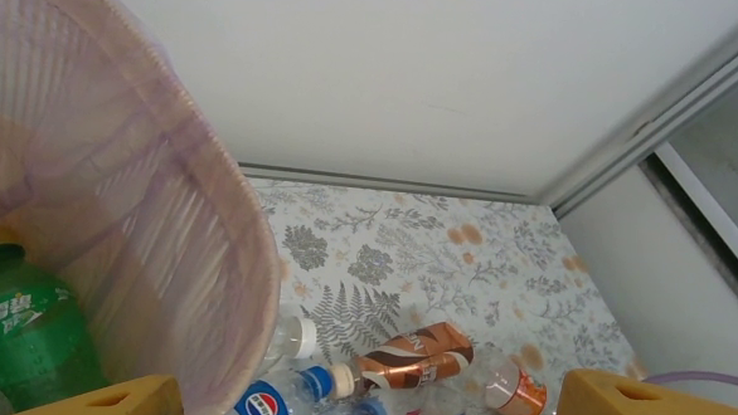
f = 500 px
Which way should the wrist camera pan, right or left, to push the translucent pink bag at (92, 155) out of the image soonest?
Right
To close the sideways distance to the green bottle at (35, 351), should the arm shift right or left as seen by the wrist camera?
Left
